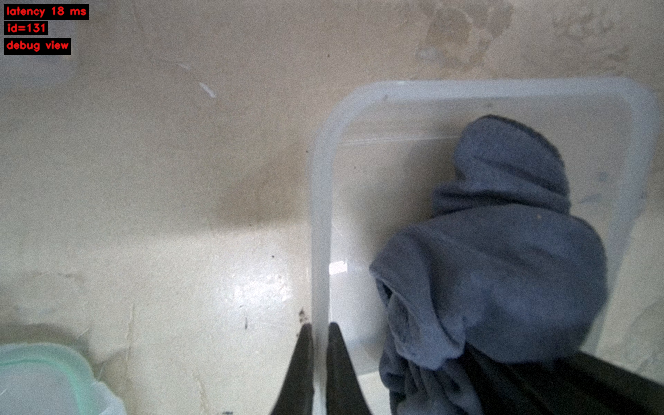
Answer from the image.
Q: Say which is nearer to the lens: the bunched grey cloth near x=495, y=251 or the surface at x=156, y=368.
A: bunched grey cloth near x=495, y=251
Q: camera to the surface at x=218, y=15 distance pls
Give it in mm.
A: 117
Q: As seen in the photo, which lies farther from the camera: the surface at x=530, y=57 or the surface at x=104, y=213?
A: surface at x=530, y=57
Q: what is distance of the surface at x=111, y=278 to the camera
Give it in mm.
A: 129
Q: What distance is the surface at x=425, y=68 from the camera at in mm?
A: 141
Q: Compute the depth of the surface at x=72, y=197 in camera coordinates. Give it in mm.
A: 118
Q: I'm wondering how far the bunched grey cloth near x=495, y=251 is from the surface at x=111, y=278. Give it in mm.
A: 199
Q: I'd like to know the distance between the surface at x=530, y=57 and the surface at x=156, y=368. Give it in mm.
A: 303
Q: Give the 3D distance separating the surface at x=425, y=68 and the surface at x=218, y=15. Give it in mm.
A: 118
